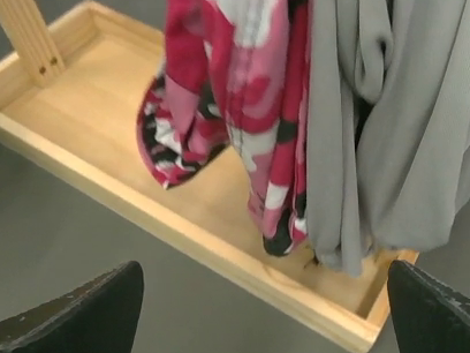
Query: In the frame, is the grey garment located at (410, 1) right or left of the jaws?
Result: right
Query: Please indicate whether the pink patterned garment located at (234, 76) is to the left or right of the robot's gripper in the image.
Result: left
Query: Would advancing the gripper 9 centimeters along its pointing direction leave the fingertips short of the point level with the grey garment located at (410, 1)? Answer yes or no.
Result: yes
